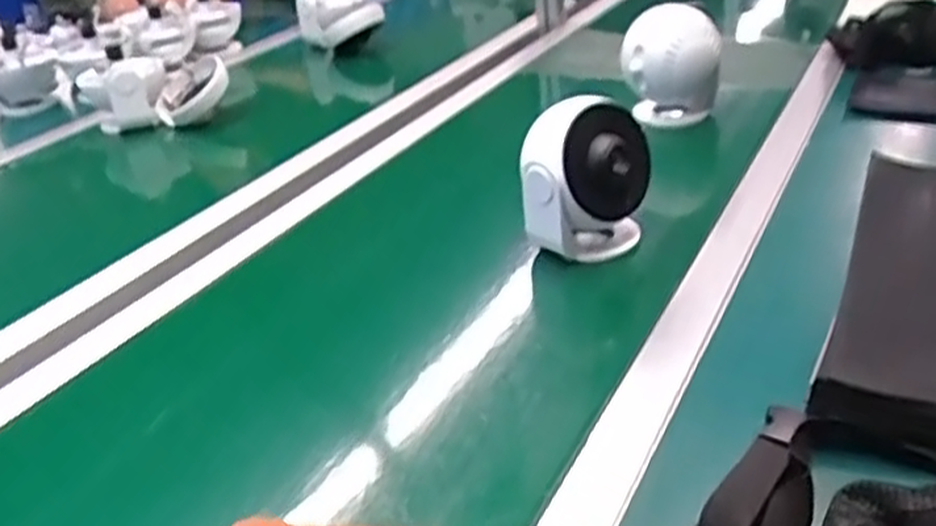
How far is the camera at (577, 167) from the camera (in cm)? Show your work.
Edges: (586, 93), (586, 263)
Actual size ≈ 15.4 cm
Apparent size = 263 - 93 = 170 px
Focal length ≈ 860 px
Depth = focal length × actual size / apparent size = 860 × 15.4 / 170 = 77.9 cm
